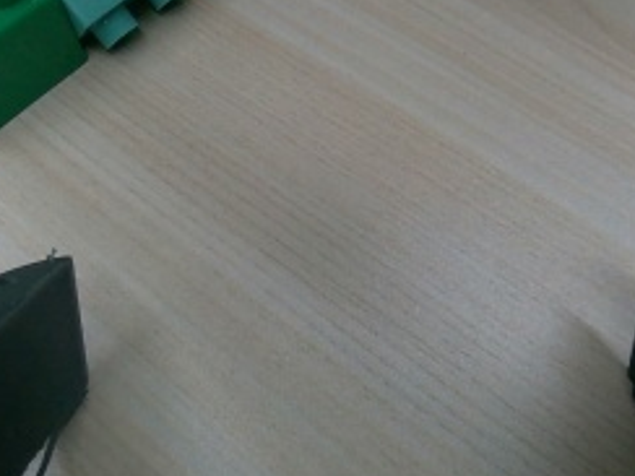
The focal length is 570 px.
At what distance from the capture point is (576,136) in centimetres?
12.1

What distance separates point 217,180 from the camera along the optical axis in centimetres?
11.5

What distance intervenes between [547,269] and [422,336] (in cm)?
2.8

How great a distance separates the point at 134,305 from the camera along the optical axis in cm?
10.2

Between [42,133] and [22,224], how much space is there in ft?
0.072

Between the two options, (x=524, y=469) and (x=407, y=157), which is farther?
(x=407, y=157)

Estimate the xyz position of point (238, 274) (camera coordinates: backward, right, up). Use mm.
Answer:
(-106, -15, -7)

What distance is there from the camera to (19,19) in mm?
108

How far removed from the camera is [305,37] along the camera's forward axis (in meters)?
0.133

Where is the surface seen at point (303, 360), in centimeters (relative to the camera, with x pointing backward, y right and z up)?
(-9.8, -0.3, -2.1)

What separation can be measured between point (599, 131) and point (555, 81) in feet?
0.050

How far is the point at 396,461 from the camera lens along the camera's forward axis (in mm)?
91

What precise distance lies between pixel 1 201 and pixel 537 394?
0.352 feet

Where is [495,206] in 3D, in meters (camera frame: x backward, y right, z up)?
(-0.113, 0.035, 0.006)

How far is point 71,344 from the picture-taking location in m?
0.078

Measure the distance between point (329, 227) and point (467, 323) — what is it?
0.102 ft

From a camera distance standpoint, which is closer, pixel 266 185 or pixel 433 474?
pixel 433 474

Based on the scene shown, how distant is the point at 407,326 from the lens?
10.1cm

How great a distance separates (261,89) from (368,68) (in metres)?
0.025

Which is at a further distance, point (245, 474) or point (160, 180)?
point (160, 180)

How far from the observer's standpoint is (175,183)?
0.114 meters
